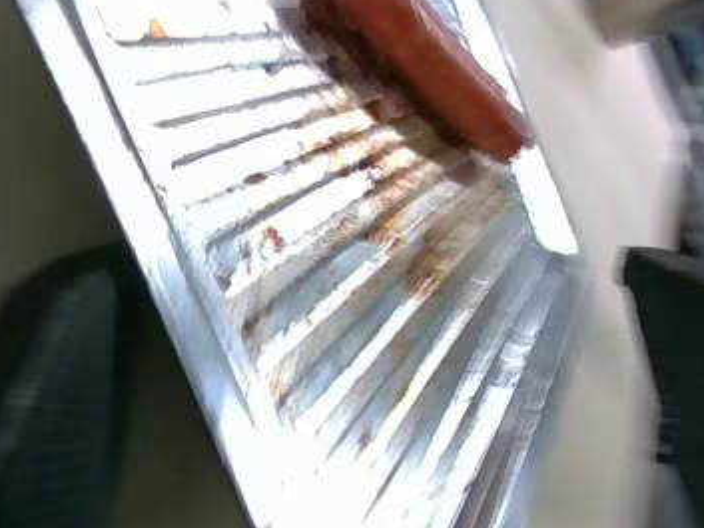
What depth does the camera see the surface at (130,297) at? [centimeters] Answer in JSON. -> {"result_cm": 9.0}
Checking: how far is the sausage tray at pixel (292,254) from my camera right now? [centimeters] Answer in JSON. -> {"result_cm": 13.2}
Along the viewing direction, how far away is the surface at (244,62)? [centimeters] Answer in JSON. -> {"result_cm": 13.8}
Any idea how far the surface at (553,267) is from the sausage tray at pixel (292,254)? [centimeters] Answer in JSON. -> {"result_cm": 12.5}
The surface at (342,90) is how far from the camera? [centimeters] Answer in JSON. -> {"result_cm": 16.5}
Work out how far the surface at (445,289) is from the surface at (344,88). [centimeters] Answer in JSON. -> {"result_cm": 4.8}
